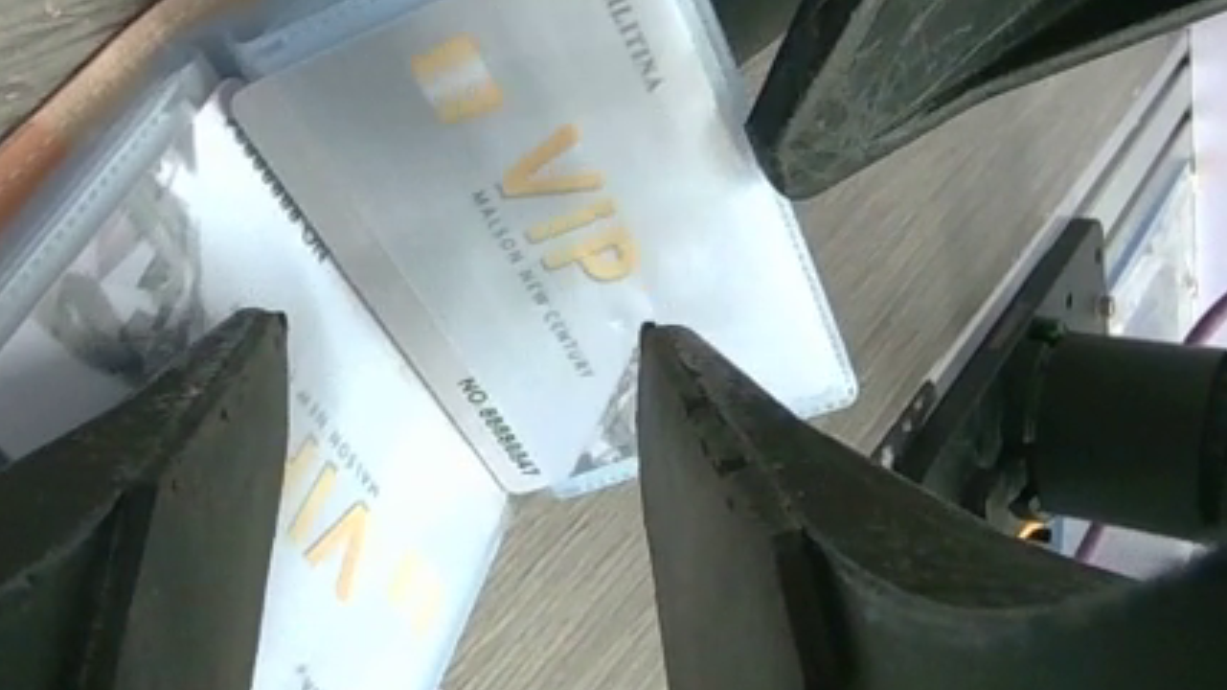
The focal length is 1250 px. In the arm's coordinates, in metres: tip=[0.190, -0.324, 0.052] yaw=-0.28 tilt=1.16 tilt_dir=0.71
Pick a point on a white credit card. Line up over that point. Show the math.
White credit card: pixel (501, 148)
Where the gripper would land: (325, 336)
Error right in the image ≈ 0.008 m
Error up in the image ≈ 0.024 m
Image right, in the arm's axes = (cos(yaw), sin(yaw)) = (cos(-0.28), sin(-0.28)) = (0.961, -0.276)
Image up, in the arm's axes = (-sin(yaw), cos(yaw)) = (0.276, 0.961)
Move = error right * image right + error up * image up = 0.008 * (0.961, -0.276) + 0.024 * (0.276, 0.961) = (0.014, 0.021) m
Goal = tip + move = (0.190, -0.324) + (0.014, 0.021) = (0.204, -0.303) m
Distance to move = sqrt(0.014^2 + 0.021^2) = 0.025 m
Lined up to begin with (within 0.02 m)? 0.025 >= 0.02, so no
